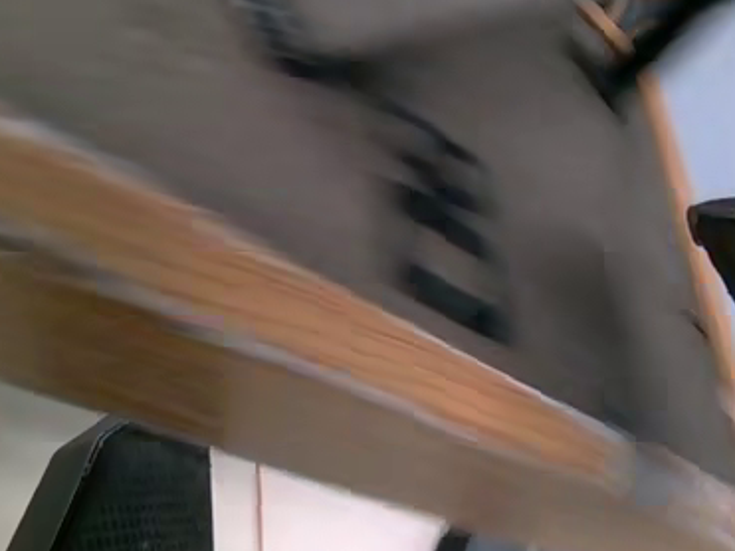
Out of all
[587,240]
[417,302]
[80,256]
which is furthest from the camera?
[587,240]

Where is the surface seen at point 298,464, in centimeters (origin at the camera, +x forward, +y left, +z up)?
(8.1, 0.7, -2.0)

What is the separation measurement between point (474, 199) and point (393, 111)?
16 mm

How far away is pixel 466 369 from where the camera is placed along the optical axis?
0.079 m

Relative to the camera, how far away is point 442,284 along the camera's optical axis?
8.6 centimetres

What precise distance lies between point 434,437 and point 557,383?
0.070 feet

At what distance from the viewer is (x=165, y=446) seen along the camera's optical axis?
0.094 metres

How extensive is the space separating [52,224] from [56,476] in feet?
0.131

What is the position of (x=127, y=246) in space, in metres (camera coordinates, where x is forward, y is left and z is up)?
(0.059, 0.018, 0.002)

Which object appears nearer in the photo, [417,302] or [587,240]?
[417,302]

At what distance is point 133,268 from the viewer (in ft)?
0.194

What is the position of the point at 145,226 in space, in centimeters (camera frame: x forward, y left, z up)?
(6.1, 1.7, 0.4)

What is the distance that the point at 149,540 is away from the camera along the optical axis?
87mm

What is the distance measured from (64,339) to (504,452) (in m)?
0.045

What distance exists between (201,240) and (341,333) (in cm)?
1.5

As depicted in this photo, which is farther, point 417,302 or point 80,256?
point 417,302

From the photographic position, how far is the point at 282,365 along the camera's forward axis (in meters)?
0.066

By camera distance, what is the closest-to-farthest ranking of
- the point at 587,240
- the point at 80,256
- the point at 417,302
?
the point at 80,256 < the point at 417,302 < the point at 587,240

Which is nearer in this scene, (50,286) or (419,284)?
(50,286)

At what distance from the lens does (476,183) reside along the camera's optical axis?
103 mm

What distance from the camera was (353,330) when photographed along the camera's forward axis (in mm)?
70

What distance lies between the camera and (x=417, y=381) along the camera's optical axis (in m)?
0.074

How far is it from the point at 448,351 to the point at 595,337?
0.035m
